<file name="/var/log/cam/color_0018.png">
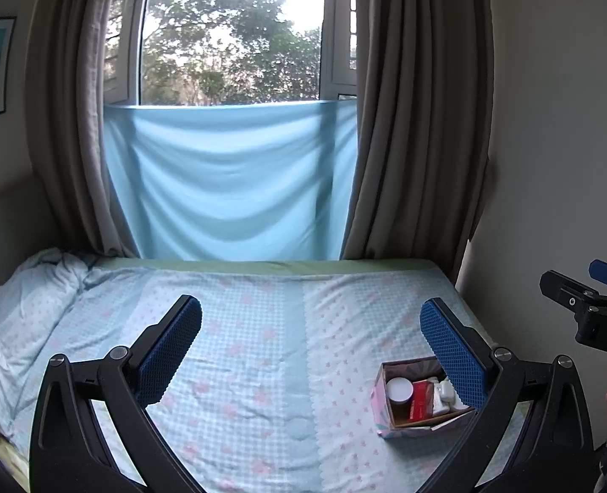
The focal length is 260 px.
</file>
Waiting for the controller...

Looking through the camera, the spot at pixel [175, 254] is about 49 in away.
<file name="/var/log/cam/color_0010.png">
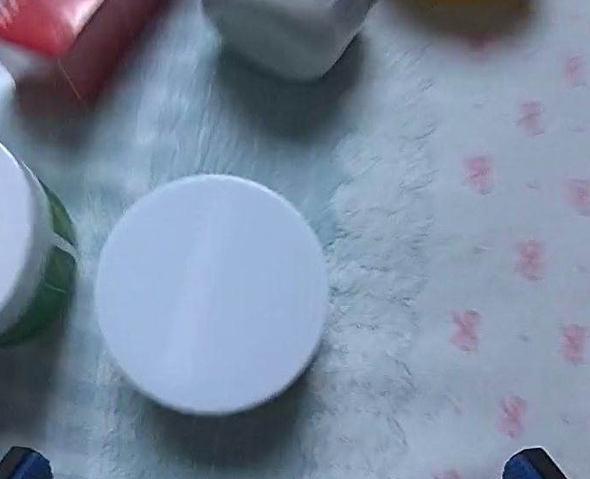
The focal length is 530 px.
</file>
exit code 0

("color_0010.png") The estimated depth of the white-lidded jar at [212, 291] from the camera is 6 in.
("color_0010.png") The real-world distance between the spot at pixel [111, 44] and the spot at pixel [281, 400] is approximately 6 in.
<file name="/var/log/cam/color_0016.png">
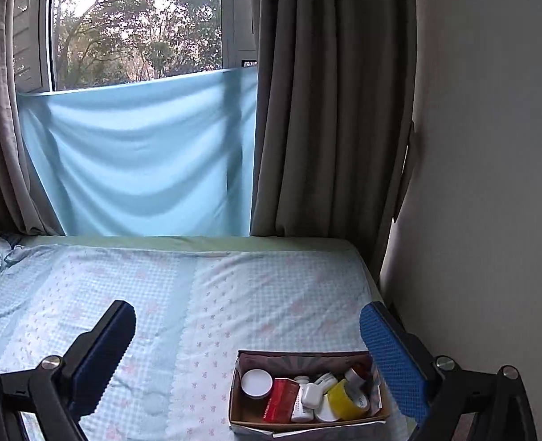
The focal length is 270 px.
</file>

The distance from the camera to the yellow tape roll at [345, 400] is 18 in.
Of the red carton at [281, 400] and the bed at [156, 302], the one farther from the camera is the bed.
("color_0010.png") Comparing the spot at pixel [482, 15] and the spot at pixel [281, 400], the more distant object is the spot at pixel [482, 15].
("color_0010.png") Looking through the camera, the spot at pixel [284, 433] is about 7 in away.
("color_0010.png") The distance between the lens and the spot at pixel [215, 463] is 7 in.
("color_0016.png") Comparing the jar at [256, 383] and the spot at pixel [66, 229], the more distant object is the spot at pixel [66, 229].
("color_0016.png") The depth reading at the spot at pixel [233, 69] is 37 in.
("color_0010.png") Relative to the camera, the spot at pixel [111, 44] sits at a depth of 7 in.
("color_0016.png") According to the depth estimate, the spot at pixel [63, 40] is 31 in from the camera.
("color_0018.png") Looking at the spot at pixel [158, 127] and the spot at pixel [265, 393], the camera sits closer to the spot at pixel [265, 393].
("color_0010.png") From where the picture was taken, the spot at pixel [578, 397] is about 7 in away.
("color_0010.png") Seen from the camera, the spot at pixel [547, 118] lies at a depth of 8 in.
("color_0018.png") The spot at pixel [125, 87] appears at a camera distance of 33 in.
